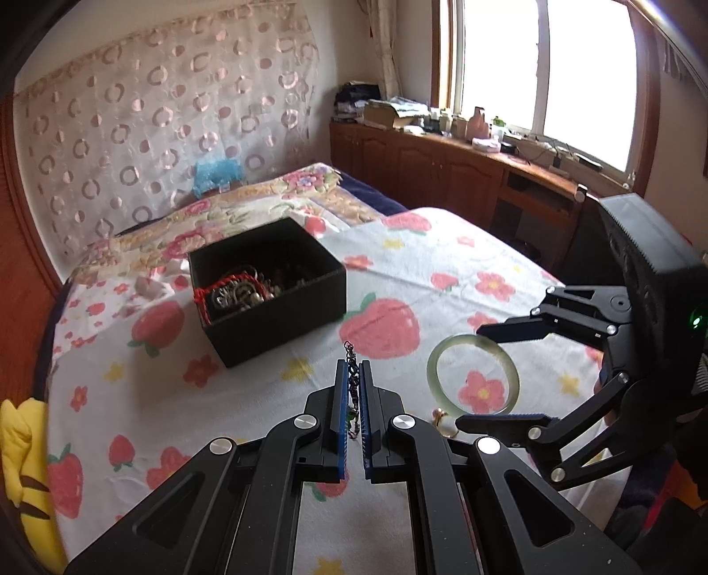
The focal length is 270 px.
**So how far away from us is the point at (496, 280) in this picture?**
Roughly 0.313m.

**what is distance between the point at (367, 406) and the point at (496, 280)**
Roughly 0.291m.

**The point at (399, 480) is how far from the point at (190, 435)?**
Roughly 0.183m.

